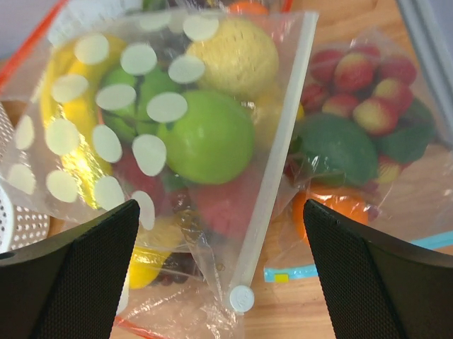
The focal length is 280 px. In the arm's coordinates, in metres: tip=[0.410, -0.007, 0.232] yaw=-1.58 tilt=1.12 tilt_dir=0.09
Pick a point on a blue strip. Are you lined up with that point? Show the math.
Blue strip: at (441, 240)
Going straight down, the gripper lands at: (236, 213)
Error right in the picture: about 0.191 m
Error up in the picture: about -0.021 m
Picture right, in the arm's axes = (cos(yaw), sin(yaw)) = (cos(-1.58), sin(-1.58)) = (-0.009, -1.000)
Picture up, in the arm's axes = (-sin(yaw), cos(yaw)) = (1.000, -0.009)
Move = error right * picture right + error up * picture up = 0.191 * (-0.009, -1.000) + (-0.021) * (1.000, -0.009) = (-0.023, -0.191) m
Goal = tip + move = (0.410, -0.007) + (-0.023, -0.191) = (0.387, -0.198) m
Distance to move = sqrt((-0.023)^2 + (-0.191)^2) = 0.192 m
Lined up (within 0.02 m)? 0.192 >= 0.02, so no
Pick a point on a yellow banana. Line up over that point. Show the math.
Yellow banana: at (82, 162)
Going straight down, the gripper lands at: (236, 213)
Error right in the picture: about -0.117 m
Error up in the picture: about 0.039 m
Picture right, in the arm's axes = (cos(yaw), sin(yaw)) = (cos(-1.58), sin(-1.58)) = (-0.009, -1.000)
Picture up, in the arm's axes = (-sin(yaw), cos(yaw)) = (1.000, -0.009)
Move = error right * picture right + error up * picture up = -0.117 * (-0.009, -1.000) + 0.039 * (1.000, -0.009) = (0.040, 0.117) m
Goal = tip + move = (0.410, -0.007) + (0.040, 0.117) = (0.450, 0.110) m
Distance to move = sqrt(0.040^2 + 0.117^2) = 0.124 m
Lined up already (within 0.02 m)? 0.124 >= 0.02, so no
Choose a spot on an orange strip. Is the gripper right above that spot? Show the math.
Orange strip: at (13, 63)
Going straight down, the gripper lands at: (236, 213)
Error right in the picture: about -0.283 m
Error up in the picture: about 0.190 m
Picture right, in the arm's axes = (cos(yaw), sin(yaw)) = (cos(-1.58), sin(-1.58)) = (-0.009, -1.000)
Picture up, in the arm's axes = (-sin(yaw), cos(yaw)) = (1.000, -0.009)
Move = error right * picture right + error up * picture up = -0.283 * (-0.009, -1.000) + 0.190 * (1.000, -0.009) = (0.193, 0.281) m
Goal = tip + move = (0.410, -0.007) + (0.193, 0.281) = (0.603, 0.274) m
Distance to move = sqrt(0.193^2 + 0.281^2) = 0.341 m
Lined up (within 0.02 m)? 0.341 >= 0.02, so no
